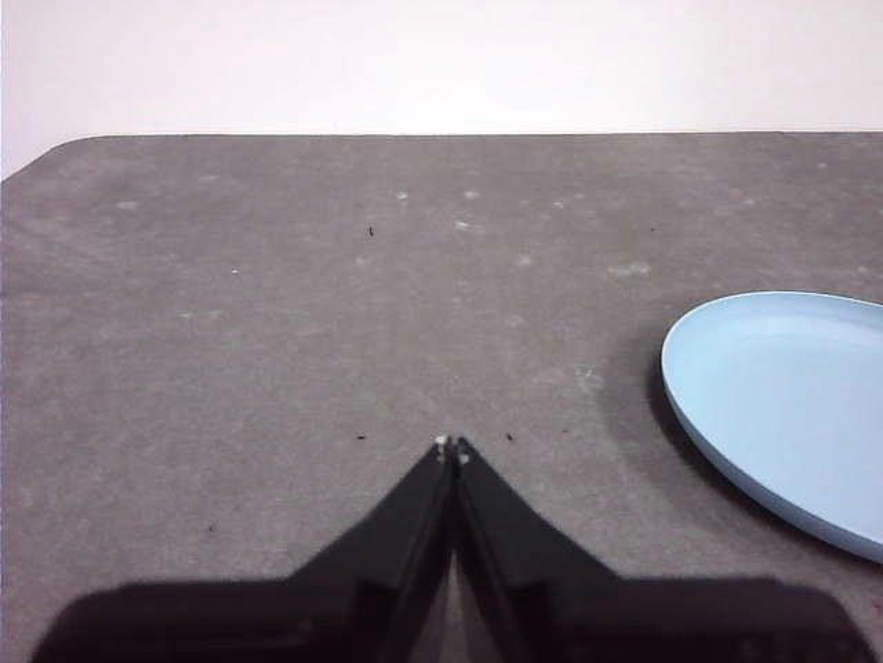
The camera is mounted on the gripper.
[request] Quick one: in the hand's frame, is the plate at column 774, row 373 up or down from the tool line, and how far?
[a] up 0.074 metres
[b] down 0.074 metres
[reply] [b] down 0.074 metres
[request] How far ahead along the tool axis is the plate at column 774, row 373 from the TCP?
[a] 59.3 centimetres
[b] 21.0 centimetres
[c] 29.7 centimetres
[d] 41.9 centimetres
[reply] [b] 21.0 centimetres
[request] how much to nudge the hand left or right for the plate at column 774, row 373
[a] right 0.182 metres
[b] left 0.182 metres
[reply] [a] right 0.182 metres
